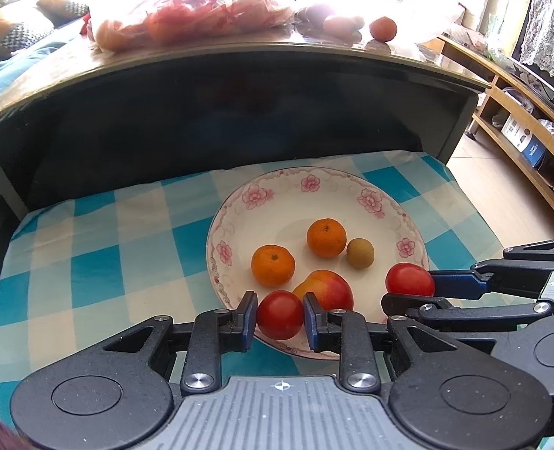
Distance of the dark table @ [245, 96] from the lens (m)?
0.239
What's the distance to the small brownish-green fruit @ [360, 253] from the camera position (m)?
0.221
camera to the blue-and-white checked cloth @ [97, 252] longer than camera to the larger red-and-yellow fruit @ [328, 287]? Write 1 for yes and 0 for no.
1
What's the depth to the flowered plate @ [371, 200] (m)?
0.258
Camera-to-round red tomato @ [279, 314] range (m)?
0.135
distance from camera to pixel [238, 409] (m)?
0.050
